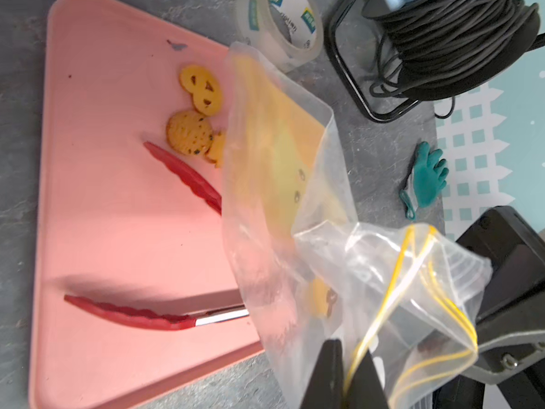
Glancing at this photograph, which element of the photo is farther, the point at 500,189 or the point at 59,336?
the point at 500,189

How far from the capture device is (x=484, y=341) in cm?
12.4

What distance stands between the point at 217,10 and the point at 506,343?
1.264 feet

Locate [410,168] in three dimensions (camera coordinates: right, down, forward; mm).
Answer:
(296, -72, 613)

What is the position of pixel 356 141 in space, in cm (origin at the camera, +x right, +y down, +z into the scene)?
(14.3, -9.9, 50.0)

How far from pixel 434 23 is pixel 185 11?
0.983 feet

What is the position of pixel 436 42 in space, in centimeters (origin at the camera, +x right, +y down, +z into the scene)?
(22.6, -21.0, 37.9)

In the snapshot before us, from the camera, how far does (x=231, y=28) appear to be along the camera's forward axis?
36.5 cm

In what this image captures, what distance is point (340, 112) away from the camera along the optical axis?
0.479 metres

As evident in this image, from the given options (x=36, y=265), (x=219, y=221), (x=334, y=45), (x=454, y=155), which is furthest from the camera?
(x=454, y=155)

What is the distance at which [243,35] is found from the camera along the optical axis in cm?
36.7

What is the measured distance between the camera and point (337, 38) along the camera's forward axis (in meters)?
0.483

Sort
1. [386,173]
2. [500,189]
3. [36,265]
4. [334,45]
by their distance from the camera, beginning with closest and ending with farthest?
[36,265], [334,45], [386,173], [500,189]

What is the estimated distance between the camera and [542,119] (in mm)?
560

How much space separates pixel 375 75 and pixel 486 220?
0.455 metres

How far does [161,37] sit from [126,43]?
1.28 inches

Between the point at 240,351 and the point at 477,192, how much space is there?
2.138ft

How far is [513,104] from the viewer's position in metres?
0.605

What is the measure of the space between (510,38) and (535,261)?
1.228 ft

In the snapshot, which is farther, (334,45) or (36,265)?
(334,45)

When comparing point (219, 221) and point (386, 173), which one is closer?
point (219, 221)

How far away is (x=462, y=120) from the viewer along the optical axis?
0.701 meters

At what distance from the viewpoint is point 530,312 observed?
0.410ft
